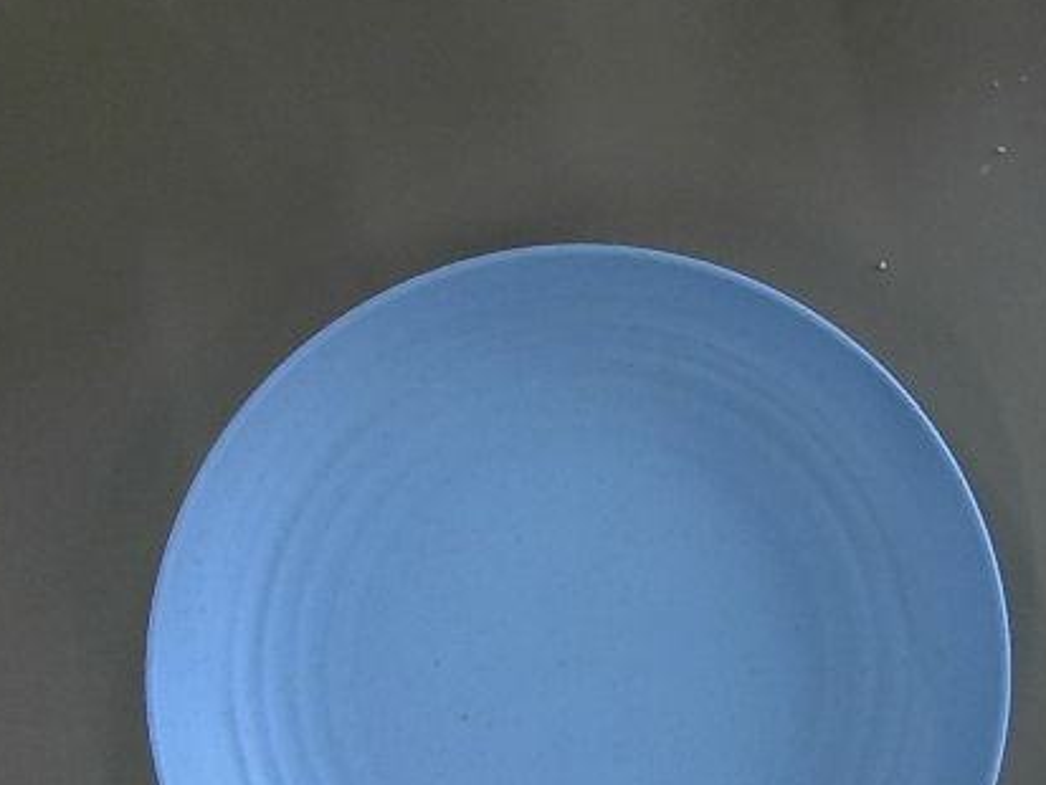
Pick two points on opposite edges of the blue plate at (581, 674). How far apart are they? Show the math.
Physical span ≈ 23.0 cm
Edge pixels: (148, 674), (1009, 674)
Span in pixels = 1009 - 148 = 861 px
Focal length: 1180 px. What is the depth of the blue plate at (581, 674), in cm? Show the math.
Distance from the camera = focal length × physical span / span in pixels = 1180 × 23.0 / 861 = 31.5 cm
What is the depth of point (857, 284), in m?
0.341
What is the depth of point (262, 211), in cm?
33.0
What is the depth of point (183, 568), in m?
0.305
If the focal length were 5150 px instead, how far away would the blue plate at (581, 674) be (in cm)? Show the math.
Distance from the camera = focal length × physical span / span in pixels = 5150 × 23.0 / 861 = 137.6 cm
